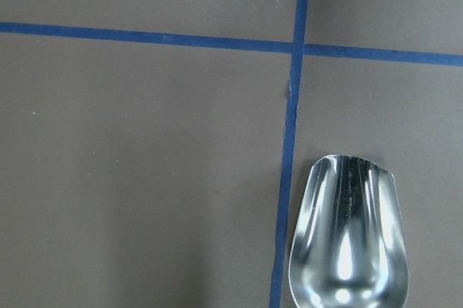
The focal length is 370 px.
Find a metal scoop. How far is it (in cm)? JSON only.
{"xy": [348, 261], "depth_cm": 31.8}
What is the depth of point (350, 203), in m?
0.324
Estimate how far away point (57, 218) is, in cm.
35.0
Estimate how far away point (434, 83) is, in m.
0.337
